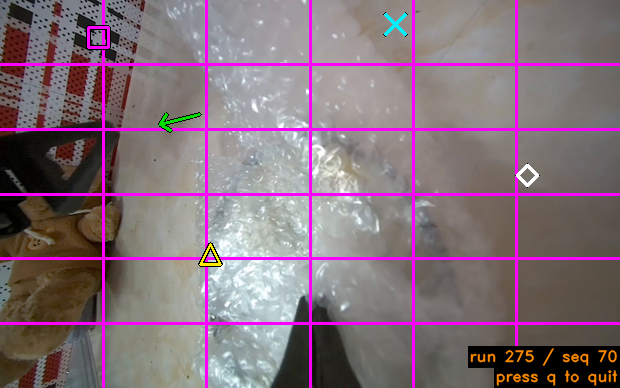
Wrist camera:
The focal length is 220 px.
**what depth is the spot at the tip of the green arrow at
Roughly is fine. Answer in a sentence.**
Along the camera's viewing axis, the spot at the tip of the green arrow is 0.29 m out.

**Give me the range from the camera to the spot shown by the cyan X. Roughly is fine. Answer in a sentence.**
The spot shown by the cyan X appears at a camera distance of 0.11 m.

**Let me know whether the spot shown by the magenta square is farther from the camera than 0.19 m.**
yes

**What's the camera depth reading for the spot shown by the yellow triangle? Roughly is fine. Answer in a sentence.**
The spot shown by the yellow triangle appears at a camera distance of 0.15 m.

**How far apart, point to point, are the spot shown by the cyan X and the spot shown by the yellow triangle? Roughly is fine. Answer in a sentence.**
The segment joining the spot shown by the cyan X and the spot shown by the yellow triangle has a length of 0.17 m.

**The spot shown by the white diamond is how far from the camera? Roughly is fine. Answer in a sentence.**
Seen from the camera, the spot shown by the white diamond lies at a depth of 0.08 m.

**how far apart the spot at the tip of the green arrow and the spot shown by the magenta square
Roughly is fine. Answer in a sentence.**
The distance from the spot at the tip of the green arrow to the spot shown by the magenta square is 0.31 m.

